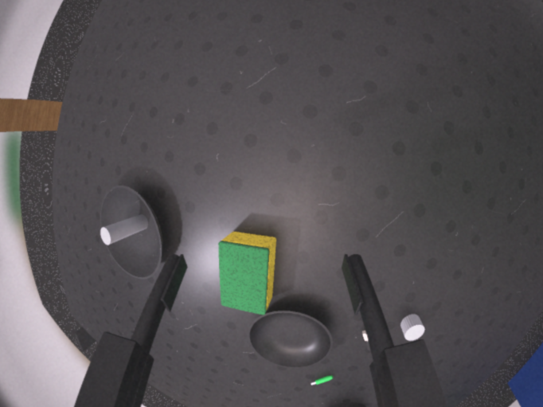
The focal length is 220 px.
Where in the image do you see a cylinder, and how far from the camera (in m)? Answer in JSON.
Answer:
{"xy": [123, 228], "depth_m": 0.248}

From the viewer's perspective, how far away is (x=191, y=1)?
0.728 feet

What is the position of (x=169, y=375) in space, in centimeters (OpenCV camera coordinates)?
(-25.4, 42.2, 39.1)

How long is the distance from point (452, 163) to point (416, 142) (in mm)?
55

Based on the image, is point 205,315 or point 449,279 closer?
point 449,279

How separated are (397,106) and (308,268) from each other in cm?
21.4

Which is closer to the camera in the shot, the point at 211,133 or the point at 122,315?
the point at 211,133

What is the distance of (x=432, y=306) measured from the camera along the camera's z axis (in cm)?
22.5

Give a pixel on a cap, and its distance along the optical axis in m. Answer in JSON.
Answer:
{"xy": [412, 327], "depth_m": 0.213}

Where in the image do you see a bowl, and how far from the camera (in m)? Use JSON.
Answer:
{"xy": [290, 338], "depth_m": 0.277}

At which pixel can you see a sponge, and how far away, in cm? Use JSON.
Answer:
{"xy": [247, 271], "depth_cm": 22.9}

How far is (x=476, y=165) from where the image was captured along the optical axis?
183mm

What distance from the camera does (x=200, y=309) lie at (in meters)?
0.309

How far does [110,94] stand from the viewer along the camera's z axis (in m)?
0.281

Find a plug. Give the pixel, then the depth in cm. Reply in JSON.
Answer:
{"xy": [322, 380], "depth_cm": 27.8}

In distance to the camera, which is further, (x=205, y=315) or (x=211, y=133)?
(x=205, y=315)

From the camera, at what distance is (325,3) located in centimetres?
18.9

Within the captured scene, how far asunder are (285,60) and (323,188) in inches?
6.05

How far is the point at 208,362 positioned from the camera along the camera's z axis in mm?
338

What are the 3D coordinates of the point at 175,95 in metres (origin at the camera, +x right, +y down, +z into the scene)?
(-0.129, -0.145, 0.254)

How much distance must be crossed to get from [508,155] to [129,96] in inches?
21.83

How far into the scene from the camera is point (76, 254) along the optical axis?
1.272ft
